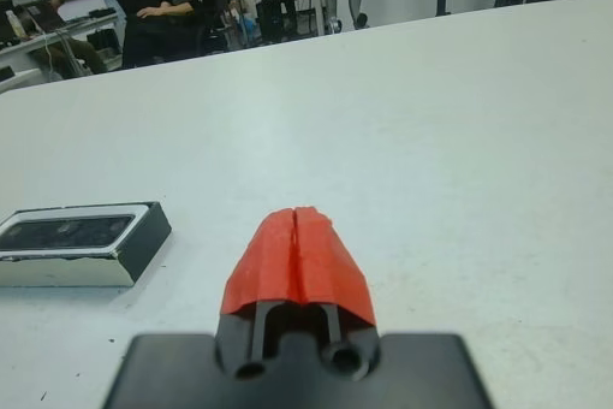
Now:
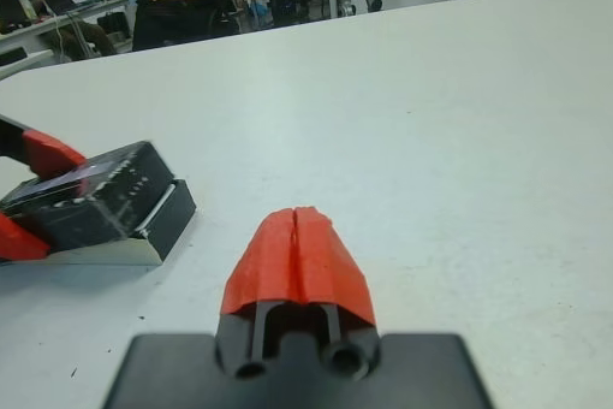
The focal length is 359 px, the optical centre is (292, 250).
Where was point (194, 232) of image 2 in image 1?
[168, 253]
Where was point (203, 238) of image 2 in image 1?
[177, 259]
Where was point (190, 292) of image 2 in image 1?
[160, 314]
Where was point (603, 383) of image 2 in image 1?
[549, 396]
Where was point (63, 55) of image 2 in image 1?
[52, 72]
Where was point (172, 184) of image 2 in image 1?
[145, 206]
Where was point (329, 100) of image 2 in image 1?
[307, 118]
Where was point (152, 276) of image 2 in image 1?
[123, 298]
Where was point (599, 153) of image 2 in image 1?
[558, 168]
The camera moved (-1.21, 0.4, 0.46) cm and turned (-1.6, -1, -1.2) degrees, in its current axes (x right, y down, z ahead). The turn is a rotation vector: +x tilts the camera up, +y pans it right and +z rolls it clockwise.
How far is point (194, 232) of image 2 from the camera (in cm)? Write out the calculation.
Match in image 1: (168, 253)
Lens distortion: small
Corrected for the turn = (168, 253) rotated by (1.6, 1, 1.2) degrees = (175, 240)
Parallax in x = 175 - 194 = -19 px
Pixels from centre = 175 - 292 = -117 px
Depth = (focal length * move right - pixels from centre * move ahead) / parallax = (359 * (-1.21) - (-117) * 0.46) / (-19) = (-434.39 - (-53.82)) / (-19) = -380.57 / (-19) = 20.0 cm
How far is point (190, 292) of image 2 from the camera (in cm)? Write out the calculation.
Match in image 1: (160, 314)
Lens distortion: small
Corrected for the turn = (160, 314) rotated by (1.6, 1, 1.2) degrees = (166, 301)
Parallax in x = 166 - 190 = -24 px
Pixels from centre = 166 - 292 = -126 px
Depth = (focal length * move right - pixels from centre * move ahead) / parallax = (359 * (-1.21) - (-126) * 0.46) / (-24) = (-434.39 - (-57.96)) / (-24) = -376.43 / (-24) = 15.7 cm
